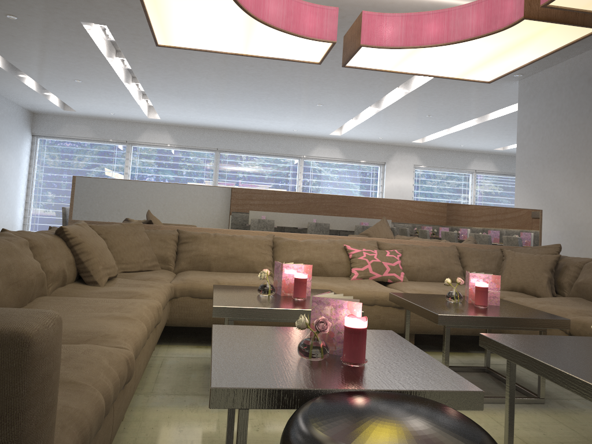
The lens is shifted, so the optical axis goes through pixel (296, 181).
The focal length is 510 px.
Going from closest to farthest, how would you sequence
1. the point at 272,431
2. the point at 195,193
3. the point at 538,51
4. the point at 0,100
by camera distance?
the point at 272,431, the point at 538,51, the point at 195,193, the point at 0,100

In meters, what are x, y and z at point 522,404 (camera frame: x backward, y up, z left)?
(-2.39, -1.04, -1.06)

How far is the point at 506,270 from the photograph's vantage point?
11.7 ft

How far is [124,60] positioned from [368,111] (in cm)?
382

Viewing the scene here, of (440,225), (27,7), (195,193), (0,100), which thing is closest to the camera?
(195,193)

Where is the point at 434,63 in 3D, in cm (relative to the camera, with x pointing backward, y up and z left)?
(-347, 80, -94)

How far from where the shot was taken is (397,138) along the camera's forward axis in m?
10.1

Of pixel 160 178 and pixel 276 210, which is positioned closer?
pixel 276 210

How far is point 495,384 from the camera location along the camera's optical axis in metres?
2.69

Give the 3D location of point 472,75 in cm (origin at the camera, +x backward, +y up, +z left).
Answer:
(-367, 76, -127)

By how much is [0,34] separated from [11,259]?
4.38 meters

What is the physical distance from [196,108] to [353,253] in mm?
5509

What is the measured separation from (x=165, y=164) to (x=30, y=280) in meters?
8.58

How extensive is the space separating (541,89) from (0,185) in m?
8.27

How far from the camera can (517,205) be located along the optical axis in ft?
18.3

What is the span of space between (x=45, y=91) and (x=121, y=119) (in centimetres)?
180

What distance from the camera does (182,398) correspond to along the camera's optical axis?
2.20 metres

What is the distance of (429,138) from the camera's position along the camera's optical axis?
10081mm

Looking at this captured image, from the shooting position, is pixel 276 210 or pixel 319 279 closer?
pixel 319 279

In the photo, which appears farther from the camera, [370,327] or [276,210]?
[276,210]

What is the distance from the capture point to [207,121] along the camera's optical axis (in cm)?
957

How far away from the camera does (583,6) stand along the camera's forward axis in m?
2.46

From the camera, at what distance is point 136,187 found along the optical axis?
3810 mm
